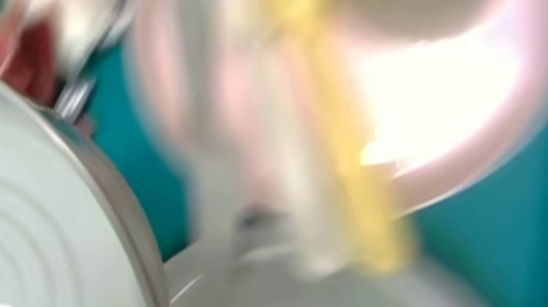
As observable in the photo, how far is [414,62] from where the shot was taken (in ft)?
0.857

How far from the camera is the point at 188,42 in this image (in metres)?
0.270

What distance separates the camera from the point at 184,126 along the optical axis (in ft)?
0.869

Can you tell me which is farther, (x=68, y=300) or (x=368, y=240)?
(x=368, y=240)

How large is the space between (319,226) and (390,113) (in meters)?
0.060

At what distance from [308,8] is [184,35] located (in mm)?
57

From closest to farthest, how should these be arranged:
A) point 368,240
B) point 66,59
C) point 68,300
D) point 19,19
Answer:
point 68,300
point 368,240
point 19,19
point 66,59

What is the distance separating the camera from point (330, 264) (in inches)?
9.27

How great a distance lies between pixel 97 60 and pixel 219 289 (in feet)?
0.431

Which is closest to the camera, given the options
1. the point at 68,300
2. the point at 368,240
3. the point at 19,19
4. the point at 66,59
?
the point at 68,300

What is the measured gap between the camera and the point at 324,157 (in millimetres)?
248

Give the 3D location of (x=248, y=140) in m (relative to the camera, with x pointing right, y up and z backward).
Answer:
(-0.012, 0.006, -0.259)

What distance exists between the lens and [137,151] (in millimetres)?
290

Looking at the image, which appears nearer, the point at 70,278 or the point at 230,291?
the point at 70,278

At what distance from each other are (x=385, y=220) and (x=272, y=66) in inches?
3.28

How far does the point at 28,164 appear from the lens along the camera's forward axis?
0.136 m

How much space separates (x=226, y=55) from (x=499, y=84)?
11.3 cm

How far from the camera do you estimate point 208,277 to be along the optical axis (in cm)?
26.8

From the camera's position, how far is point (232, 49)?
0.898 feet

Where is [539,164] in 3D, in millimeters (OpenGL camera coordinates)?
(105, -4, -261)

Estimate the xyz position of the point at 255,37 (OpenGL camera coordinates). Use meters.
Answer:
(-0.009, 0.053, -0.272)

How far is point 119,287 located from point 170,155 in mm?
156

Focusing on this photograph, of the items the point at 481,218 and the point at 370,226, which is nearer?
the point at 370,226
